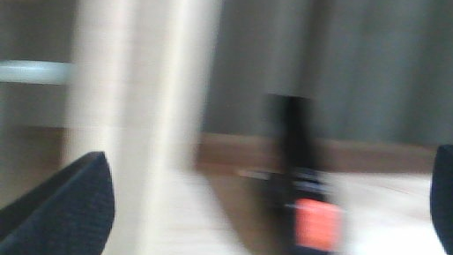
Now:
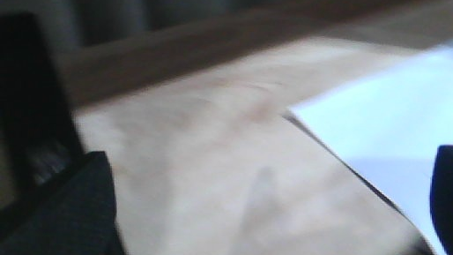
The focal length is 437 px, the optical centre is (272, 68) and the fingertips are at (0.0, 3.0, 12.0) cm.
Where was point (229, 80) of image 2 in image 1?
[392, 185]
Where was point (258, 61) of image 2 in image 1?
[415, 180]
